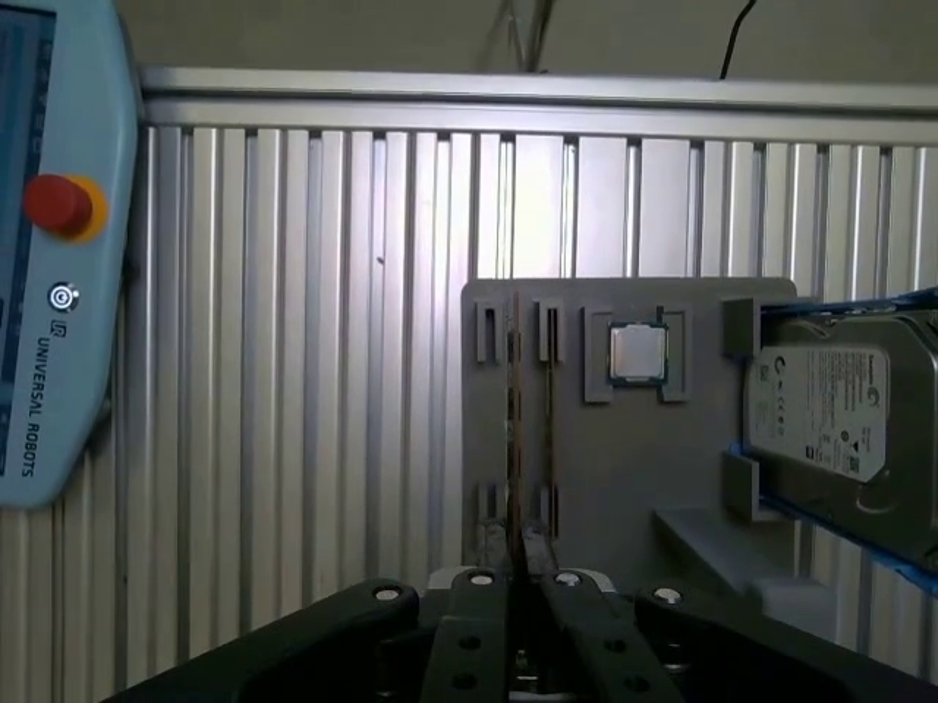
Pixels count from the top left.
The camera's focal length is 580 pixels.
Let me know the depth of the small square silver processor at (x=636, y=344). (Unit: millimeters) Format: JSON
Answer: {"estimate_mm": 340}
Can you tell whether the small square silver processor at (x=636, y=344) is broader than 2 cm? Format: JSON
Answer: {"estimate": true}
